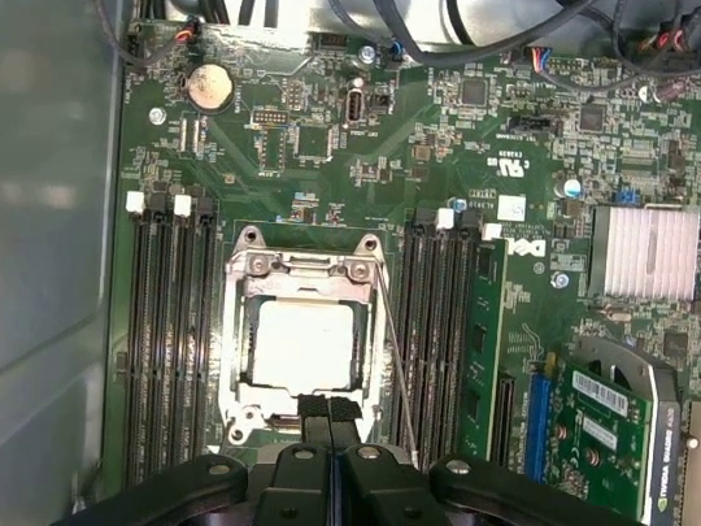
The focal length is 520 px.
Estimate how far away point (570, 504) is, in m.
0.095
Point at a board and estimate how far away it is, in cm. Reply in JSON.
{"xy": [445, 137], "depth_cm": 24.5}
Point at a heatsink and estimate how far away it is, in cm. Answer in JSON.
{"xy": [644, 252], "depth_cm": 23.8}
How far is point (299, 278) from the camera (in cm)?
23.7
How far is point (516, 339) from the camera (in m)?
0.249
